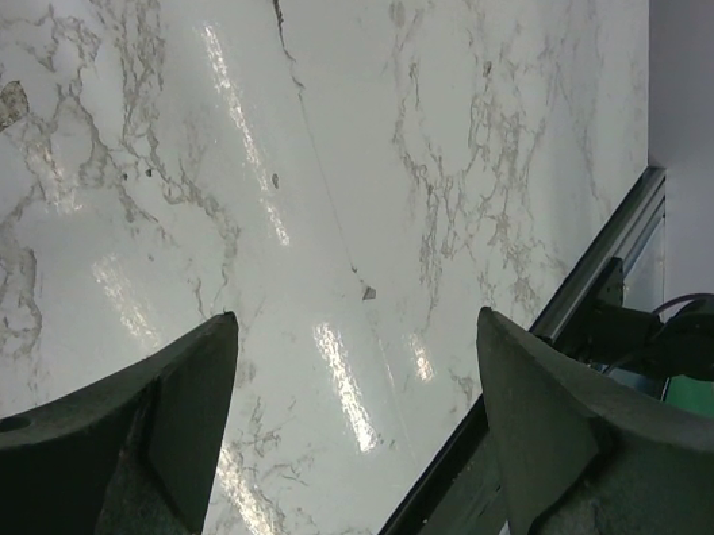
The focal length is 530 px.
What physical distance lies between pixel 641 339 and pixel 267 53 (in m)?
0.44

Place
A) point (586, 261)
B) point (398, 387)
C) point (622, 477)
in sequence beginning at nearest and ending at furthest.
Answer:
1. point (622, 477)
2. point (398, 387)
3. point (586, 261)

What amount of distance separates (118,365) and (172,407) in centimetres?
10.8

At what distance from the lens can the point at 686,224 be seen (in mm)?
742

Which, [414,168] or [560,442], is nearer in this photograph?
[560,442]

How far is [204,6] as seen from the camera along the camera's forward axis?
19.3 cm

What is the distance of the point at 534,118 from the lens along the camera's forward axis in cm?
40.4

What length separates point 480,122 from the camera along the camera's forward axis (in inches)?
13.61

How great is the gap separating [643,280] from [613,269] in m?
0.16

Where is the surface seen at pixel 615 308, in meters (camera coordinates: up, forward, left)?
(-0.042, 0.533, -0.263)

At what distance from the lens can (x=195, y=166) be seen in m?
0.20

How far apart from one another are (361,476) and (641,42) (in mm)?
539

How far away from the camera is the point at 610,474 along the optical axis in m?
0.07

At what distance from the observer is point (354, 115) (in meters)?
0.26

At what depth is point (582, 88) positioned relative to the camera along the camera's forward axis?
463mm

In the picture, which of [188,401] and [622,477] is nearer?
[622,477]

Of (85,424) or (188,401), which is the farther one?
(188,401)

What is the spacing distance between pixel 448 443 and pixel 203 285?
250 millimetres

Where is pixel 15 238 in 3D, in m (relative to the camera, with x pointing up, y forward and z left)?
(0.009, 0.161, 0.104)

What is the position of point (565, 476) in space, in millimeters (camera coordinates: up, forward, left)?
(-34, 85, -34)

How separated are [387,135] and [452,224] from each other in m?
0.09

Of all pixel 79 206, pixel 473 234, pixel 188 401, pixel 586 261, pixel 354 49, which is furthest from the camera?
pixel 586 261

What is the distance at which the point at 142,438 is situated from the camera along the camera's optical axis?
86 mm
